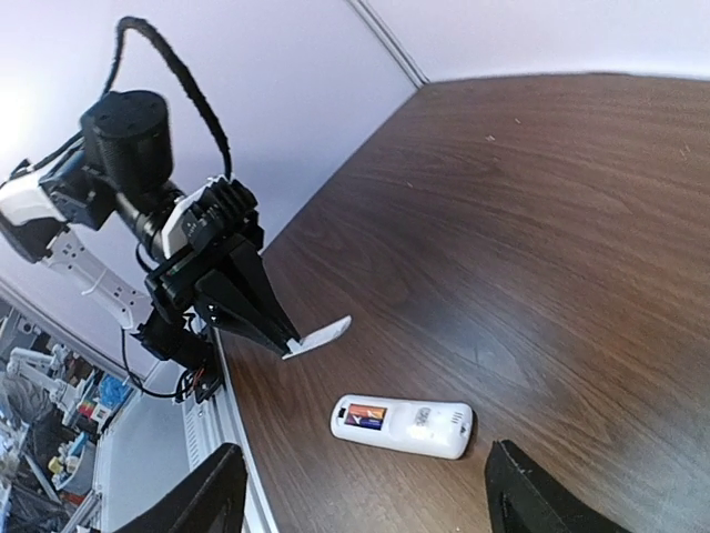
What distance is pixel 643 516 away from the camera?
14.7 centimetres

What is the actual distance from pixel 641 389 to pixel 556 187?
0.237 meters

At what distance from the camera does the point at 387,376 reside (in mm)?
361

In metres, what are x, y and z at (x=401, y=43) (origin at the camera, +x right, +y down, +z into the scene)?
(0.098, -0.529, 0.797)

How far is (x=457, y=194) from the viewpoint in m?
0.469

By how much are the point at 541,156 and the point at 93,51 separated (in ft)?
2.685

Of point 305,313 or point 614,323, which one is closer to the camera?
point 614,323

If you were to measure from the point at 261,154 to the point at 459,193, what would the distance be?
47.2 cm

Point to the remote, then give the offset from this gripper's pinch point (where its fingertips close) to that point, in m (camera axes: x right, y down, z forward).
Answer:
(427,431), offset (0.051, 0.076, 0.179)

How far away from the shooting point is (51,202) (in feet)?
0.873

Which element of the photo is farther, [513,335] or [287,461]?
[287,461]

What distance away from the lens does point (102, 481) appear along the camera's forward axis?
64.3cm

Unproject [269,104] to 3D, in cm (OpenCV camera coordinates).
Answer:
(-19.4, -33.9, 73.8)

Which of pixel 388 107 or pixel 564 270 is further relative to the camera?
pixel 388 107

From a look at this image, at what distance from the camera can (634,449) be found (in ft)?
0.587

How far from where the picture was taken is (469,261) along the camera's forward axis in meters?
0.385

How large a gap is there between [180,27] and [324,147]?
0.420 m

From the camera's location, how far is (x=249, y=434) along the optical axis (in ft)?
1.433
